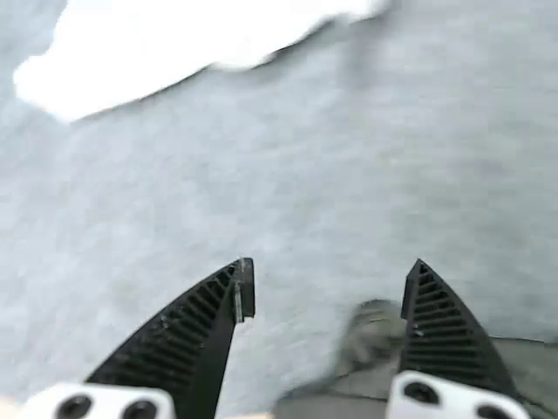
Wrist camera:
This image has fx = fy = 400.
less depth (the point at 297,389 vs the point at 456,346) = point at 456,346
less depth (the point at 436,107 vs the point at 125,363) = point at 125,363
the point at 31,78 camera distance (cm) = 26.9
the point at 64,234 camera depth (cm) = 28.2
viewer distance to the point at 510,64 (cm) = 25.8
